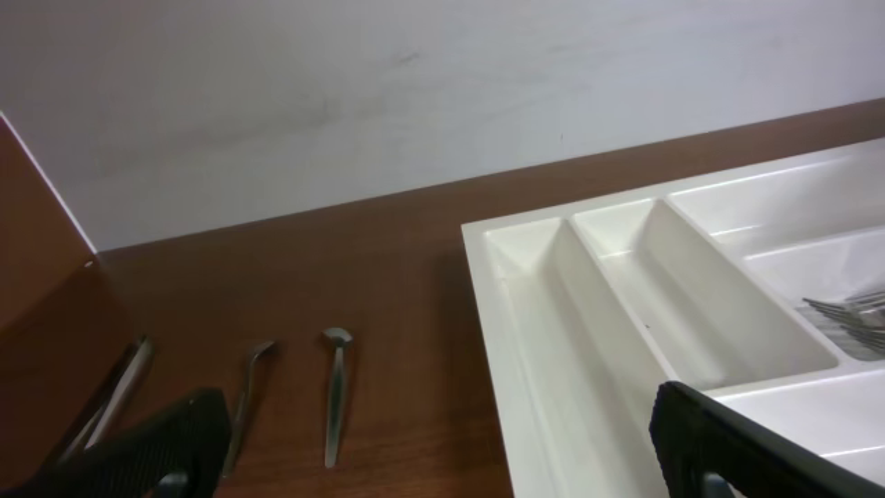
The forward distance from the fingertips along the gripper's axis to the slim metal utensil at (x=339, y=336) is 9.7 inches.
To be in line with the slim metal utensil at (x=339, y=336), the fingertips should slide 3.6 inches to the left.
